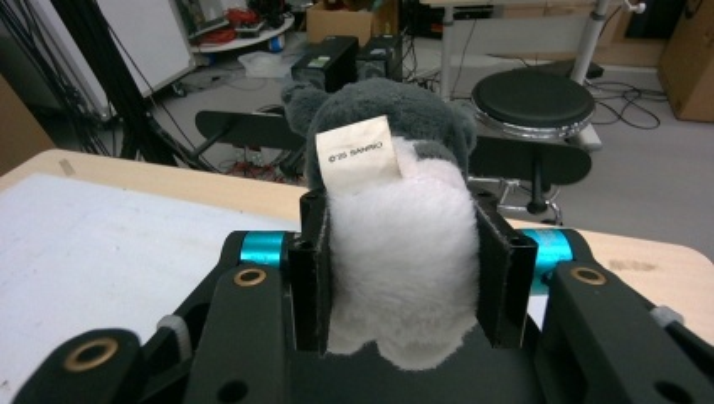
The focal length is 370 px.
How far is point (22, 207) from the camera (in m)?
0.515
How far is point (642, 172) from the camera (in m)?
1.418
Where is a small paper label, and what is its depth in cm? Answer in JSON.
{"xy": [357, 152], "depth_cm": 9.4}
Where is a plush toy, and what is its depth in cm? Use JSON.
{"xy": [396, 253], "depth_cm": 8.5}
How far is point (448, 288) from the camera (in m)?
0.087
